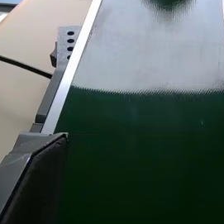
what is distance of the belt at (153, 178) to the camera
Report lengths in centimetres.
13.4cm
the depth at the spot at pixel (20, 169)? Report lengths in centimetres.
7.4cm
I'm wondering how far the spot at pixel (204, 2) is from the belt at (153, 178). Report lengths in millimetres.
136mm
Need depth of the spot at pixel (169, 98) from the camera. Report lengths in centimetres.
16.0cm
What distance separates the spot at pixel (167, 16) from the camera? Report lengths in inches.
8.0in
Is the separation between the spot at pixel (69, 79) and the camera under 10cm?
No
